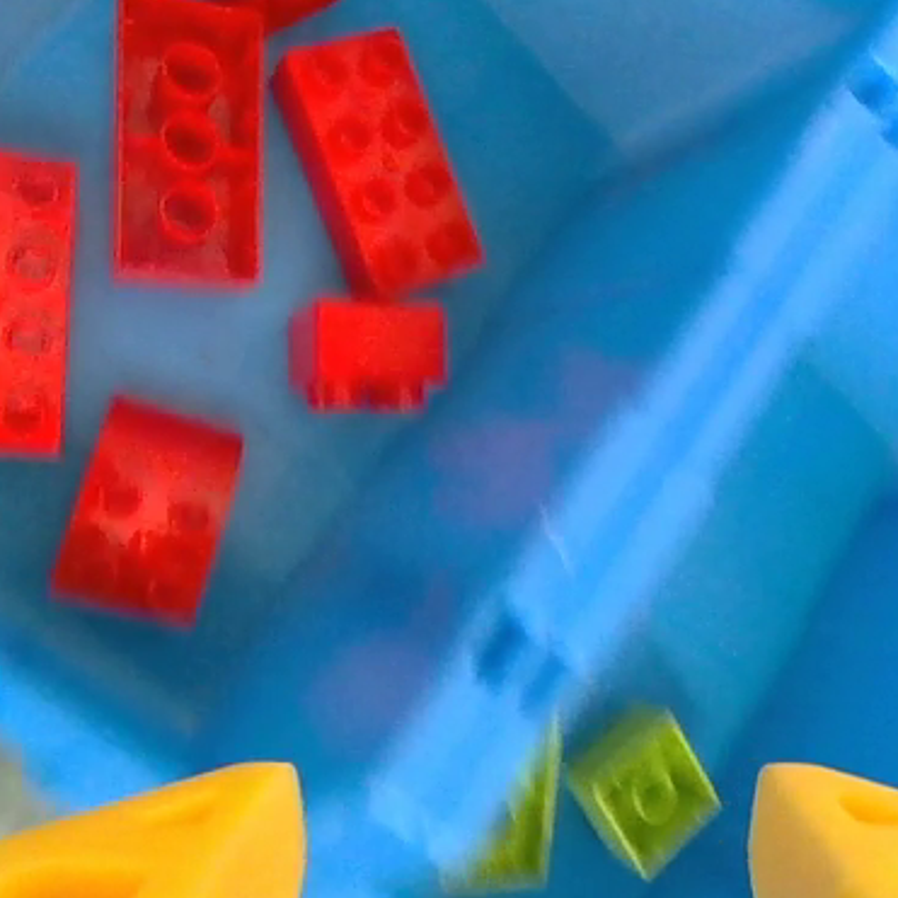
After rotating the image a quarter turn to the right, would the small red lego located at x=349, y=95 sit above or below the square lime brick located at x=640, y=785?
Above.
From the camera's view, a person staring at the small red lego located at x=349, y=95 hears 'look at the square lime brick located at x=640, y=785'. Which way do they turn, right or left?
Right.
